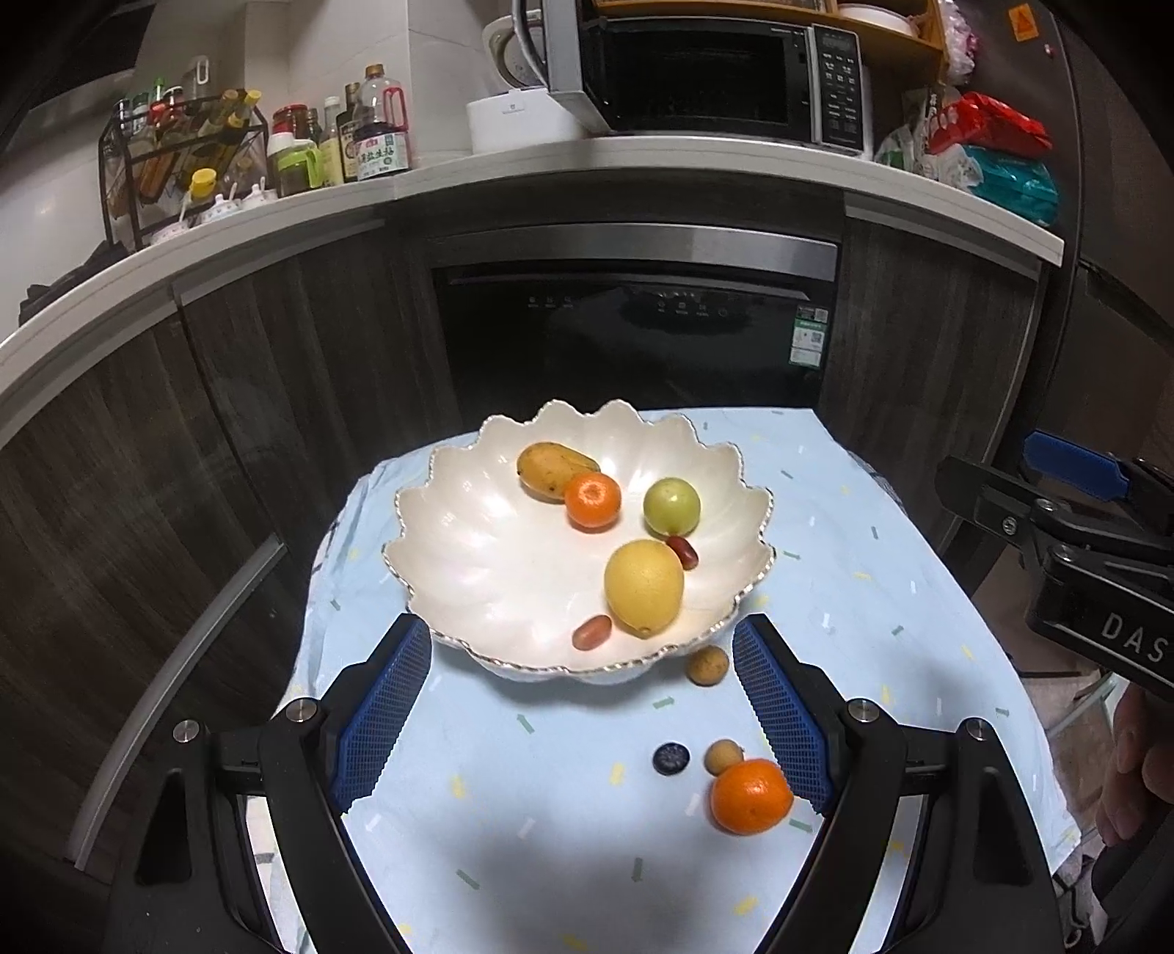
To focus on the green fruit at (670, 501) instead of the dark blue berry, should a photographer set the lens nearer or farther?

Farther.

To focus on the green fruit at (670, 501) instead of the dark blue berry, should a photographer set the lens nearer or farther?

Farther.

